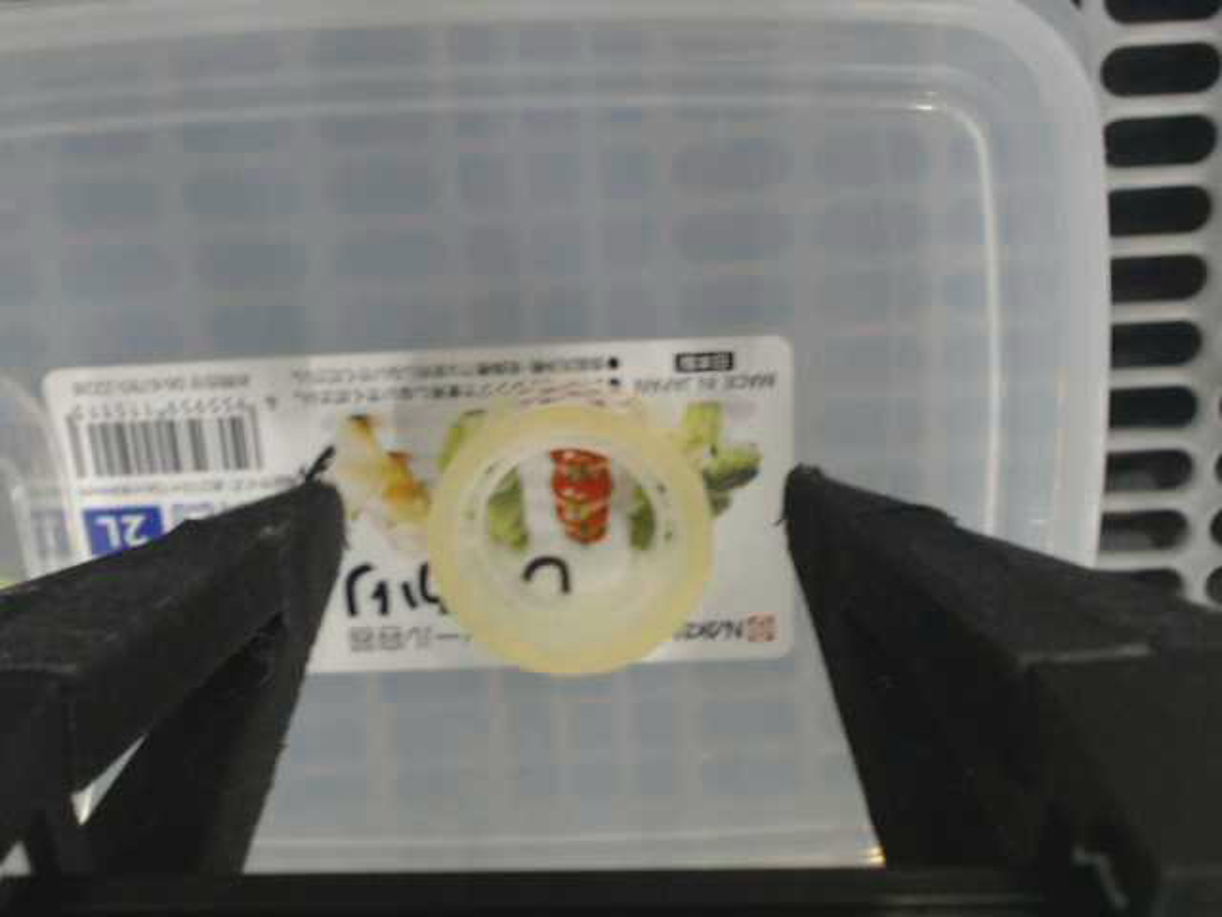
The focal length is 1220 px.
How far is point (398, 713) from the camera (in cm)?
20.0
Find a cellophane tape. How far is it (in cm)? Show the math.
Location: (569, 533)
Opposite edges: (426, 539), (711, 539)
Size in the image = 711 - 426 = 285 px
Real size: about 4.4 cm
Distance = focal length * real size / size in the image = 1220 * 4.4 / 285 = 18.8 cm
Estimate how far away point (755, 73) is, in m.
0.175
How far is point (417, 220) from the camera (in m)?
0.180
